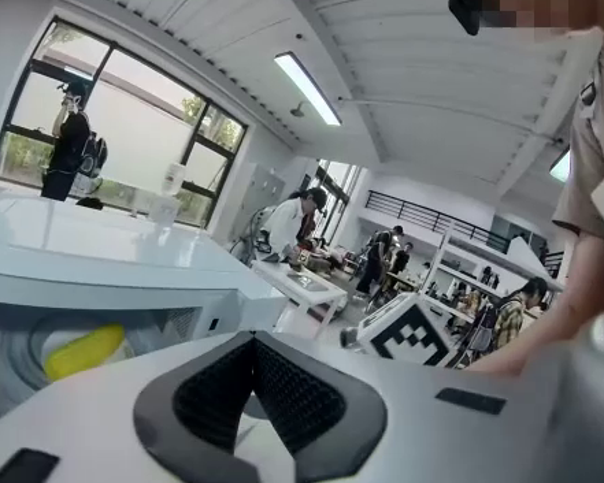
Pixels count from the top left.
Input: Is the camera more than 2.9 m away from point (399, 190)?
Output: yep
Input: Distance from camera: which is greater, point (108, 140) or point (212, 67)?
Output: point (212, 67)
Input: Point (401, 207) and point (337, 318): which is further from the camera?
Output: point (401, 207)
